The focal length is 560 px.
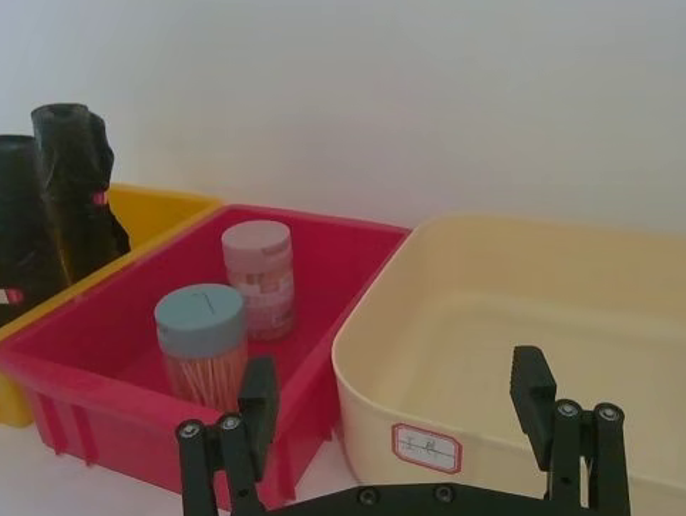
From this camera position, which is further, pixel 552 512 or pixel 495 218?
pixel 495 218

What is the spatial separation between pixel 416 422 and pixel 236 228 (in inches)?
8.81

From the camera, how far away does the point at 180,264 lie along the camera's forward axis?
0.438 meters

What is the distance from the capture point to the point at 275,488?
0.281m

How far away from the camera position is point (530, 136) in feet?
1.472

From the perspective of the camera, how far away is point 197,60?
53.7 centimetres

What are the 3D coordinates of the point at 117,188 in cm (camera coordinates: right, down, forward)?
(-21.4, -6.6, 54.2)

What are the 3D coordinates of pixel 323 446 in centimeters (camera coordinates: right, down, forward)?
(-1.1, 11.1, 33.1)

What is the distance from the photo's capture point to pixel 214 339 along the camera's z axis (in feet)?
1.007

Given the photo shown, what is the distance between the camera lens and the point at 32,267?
373 mm

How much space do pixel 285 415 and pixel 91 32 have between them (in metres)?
0.484

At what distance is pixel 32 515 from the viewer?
0.303m

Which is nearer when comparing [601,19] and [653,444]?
[653,444]

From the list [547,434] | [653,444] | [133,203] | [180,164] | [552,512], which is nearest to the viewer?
[552,512]

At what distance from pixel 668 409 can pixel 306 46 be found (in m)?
0.399

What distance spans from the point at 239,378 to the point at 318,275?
0.539 feet

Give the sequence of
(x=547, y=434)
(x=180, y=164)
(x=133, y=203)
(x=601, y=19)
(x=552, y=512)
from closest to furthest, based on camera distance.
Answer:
(x=552, y=512), (x=547, y=434), (x=601, y=19), (x=133, y=203), (x=180, y=164)

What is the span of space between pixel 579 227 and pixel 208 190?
37.1 cm

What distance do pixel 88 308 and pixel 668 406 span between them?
0.378 m

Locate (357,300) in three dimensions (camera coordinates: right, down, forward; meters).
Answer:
(0.009, 0.026, 0.342)

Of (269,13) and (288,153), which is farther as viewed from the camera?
(288,153)

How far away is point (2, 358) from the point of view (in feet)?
1.009

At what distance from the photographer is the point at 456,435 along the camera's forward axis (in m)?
0.239
